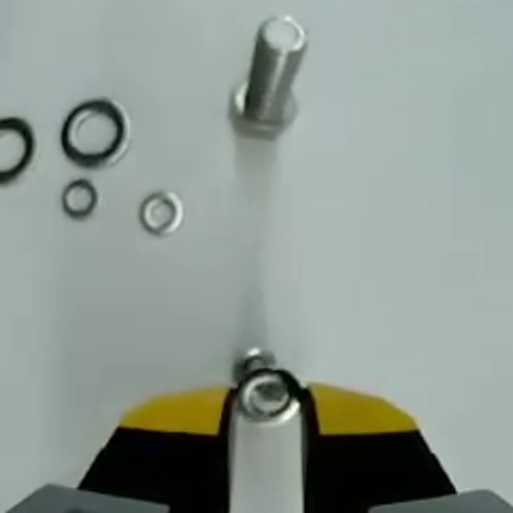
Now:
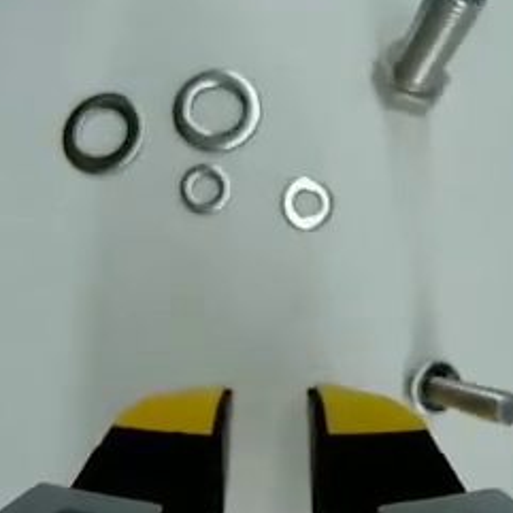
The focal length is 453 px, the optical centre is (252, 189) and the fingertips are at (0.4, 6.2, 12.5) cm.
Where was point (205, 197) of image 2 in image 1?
[82, 206]
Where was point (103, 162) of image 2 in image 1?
[5, 175]
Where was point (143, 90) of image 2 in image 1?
[40, 114]
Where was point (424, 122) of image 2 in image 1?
[272, 146]
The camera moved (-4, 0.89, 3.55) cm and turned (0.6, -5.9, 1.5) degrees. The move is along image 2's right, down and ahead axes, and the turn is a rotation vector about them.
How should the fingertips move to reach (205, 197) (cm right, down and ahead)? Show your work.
In image 1: (82, 206)
Lens distortion: too large to triangulate
Estimated depth ≈ 17.0 cm
Right of the camera = (x − centre x) × depth / focal length = (205 − 252) × 17.0 / 453 = -1.8 cm
Down from the camera = (y − centre y) × depth / focal length = (197 − 189) × 17.0 / 453 = 0.3 cm
From the fingertips = (right, down, depth) − fingertips = (-1.8, 0.3, 17.0) − (0.4, 6.2, 12.5) = (-2.2, -5.9, 4.5) cm
Between the fingers? no
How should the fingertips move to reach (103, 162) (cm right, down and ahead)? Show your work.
In image 1: (5, 175)
Lens distortion: too large to triangulate
Estimated depth ≈ 17.3 cm
Right of the camera ≈ -6.0 cm
Down from the camera ≈ -1.1 cm
From the fingertips = (right, down, depth) − fingertips = (-6.0, -1.1, 17.3) − (0.4, 6.2, 12.5) = (-6.4, -7.3, 4.8) cm
Between the fingers? no
